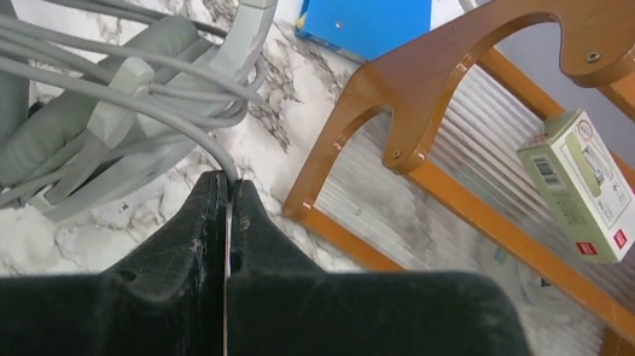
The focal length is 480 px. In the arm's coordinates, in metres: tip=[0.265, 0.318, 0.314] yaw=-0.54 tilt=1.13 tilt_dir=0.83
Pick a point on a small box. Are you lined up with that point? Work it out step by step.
Small box: pixel (567, 161)
Where the gripper would land if lowered vertically: (119, 219)
Gap right in the image ≈ 0.315 m
Gap up in the image ≈ 0.037 m
Image right, in the arm's axes = (cos(yaw), sin(yaw)) = (cos(-0.54), sin(-0.54)) = (0.858, -0.514)
Image up, in the arm's axes = (-sin(yaw), cos(yaw)) = (0.514, 0.858)
Move = gap right × image right + gap up × image up = 0.315 × (0.858, -0.514) + 0.037 × (0.514, 0.858) = (0.289, -0.130) m
Goal = tip + move = (0.265, 0.318) + (0.289, -0.130) = (0.554, 0.188) m
Length of the move = √(0.289² + (-0.130)²) = 0.317 m
Lined up (within 0.02 m)? 0.317 ≥ 0.02, so no
